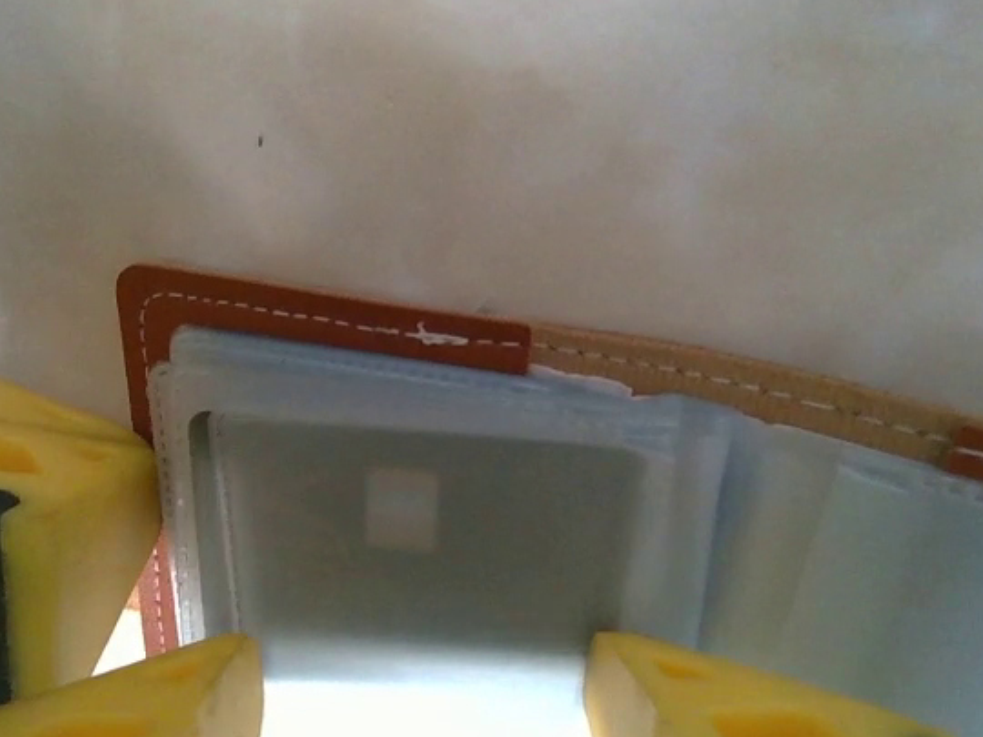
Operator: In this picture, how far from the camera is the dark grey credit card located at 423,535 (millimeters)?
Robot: 94
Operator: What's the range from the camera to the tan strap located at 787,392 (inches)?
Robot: 3.1
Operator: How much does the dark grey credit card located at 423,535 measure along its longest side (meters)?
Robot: 0.058
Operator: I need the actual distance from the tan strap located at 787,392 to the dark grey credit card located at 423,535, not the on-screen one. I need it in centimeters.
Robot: 4.7
